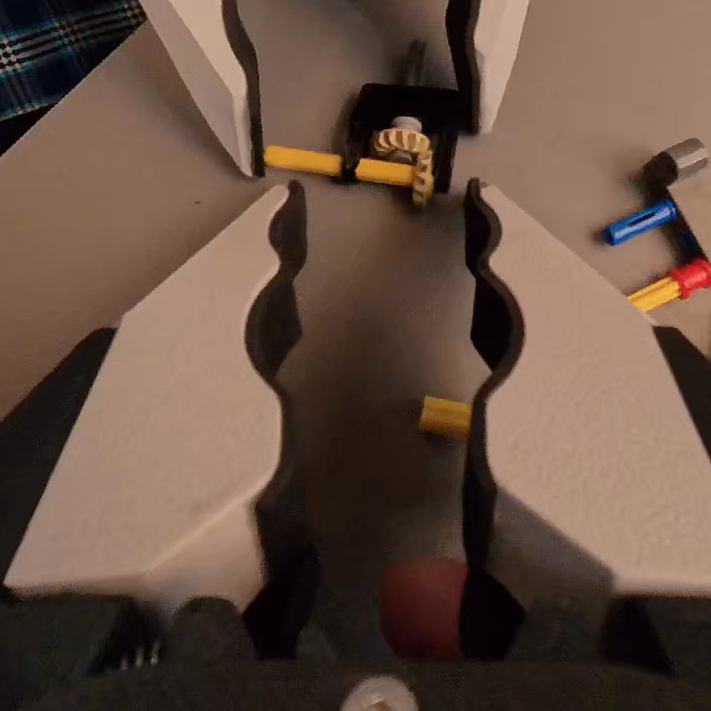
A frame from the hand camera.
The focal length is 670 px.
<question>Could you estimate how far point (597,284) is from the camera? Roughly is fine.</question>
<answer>10 centimeters.</answer>
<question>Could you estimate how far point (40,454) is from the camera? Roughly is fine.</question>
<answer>8 centimeters.</answer>
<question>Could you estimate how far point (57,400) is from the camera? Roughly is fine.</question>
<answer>8 centimeters.</answer>
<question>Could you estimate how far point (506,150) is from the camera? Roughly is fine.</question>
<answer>15 centimeters.</answer>
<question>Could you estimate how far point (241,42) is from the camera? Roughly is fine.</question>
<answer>13 centimeters.</answer>
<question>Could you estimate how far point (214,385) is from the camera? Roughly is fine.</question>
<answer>9 centimeters.</answer>
